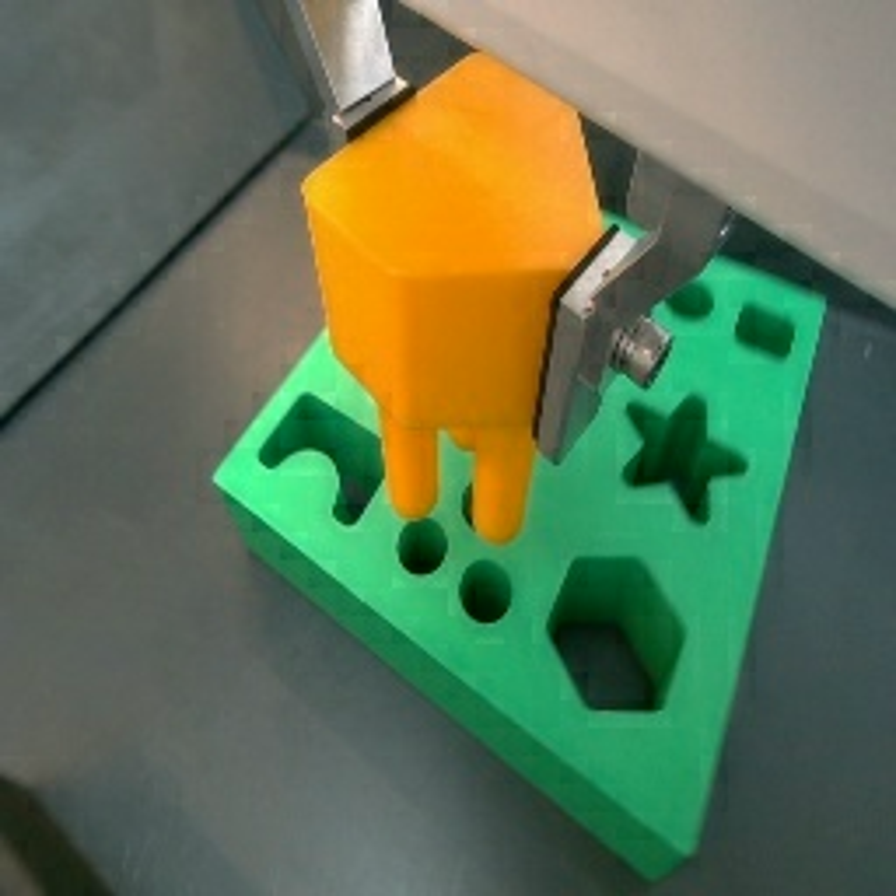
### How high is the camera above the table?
approx. 25.4 centimetres

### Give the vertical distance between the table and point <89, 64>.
approx. 8.3 centimetres

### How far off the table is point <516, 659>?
approx. 4.9 centimetres

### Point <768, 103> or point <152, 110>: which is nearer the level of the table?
point <152, 110>

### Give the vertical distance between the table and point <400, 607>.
approx. 4.9 centimetres

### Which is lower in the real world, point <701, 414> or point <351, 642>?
point <351, 642>

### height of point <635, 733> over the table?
approx. 5.0 centimetres

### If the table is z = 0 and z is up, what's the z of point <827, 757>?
approx. 0.0 centimetres

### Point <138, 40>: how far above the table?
approx. 7.9 centimetres

